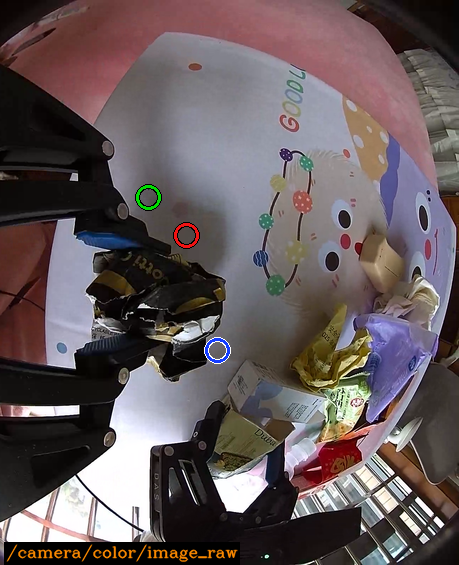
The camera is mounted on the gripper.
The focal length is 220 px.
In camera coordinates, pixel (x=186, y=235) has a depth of 13.3 cm.
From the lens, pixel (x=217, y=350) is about 15.1 cm away.
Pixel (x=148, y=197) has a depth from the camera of 11.9 cm.
